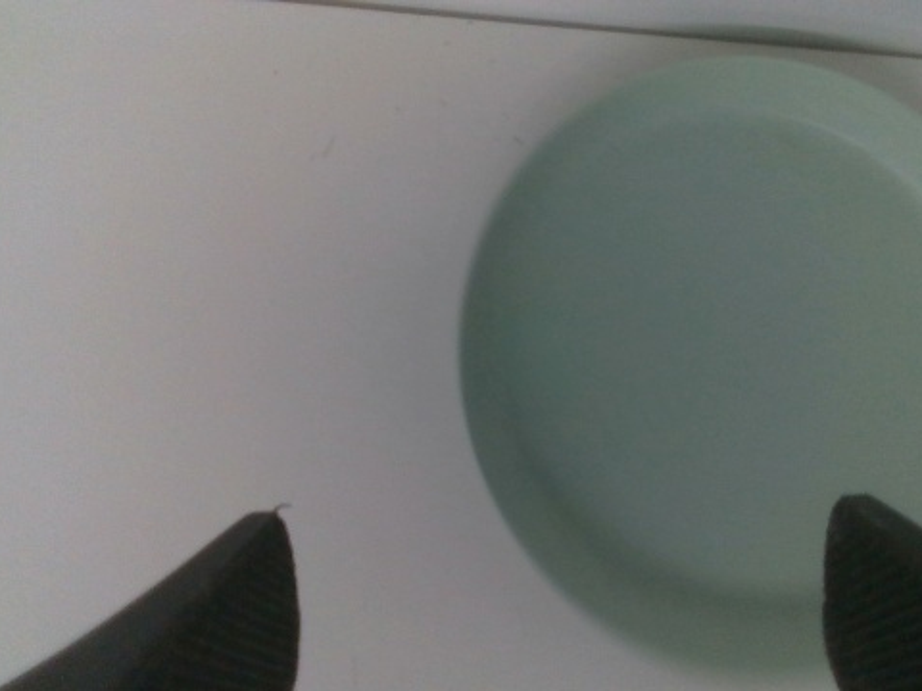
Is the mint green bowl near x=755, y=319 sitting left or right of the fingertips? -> Right.
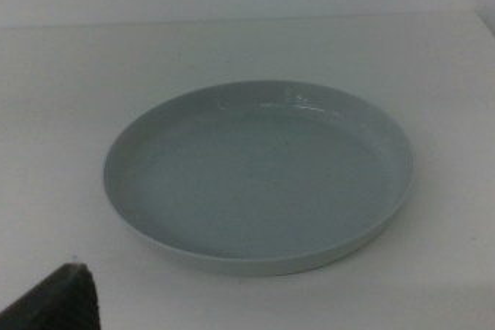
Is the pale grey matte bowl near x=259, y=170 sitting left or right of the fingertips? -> Left.
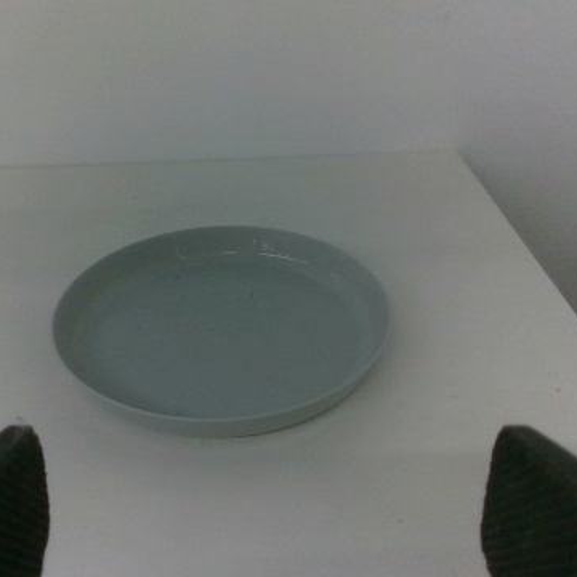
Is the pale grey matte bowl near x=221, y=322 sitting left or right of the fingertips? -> Left.
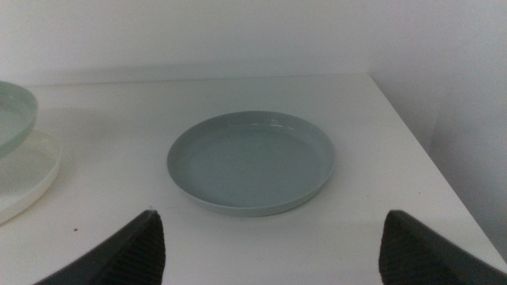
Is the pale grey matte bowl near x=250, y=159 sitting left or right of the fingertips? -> Left.
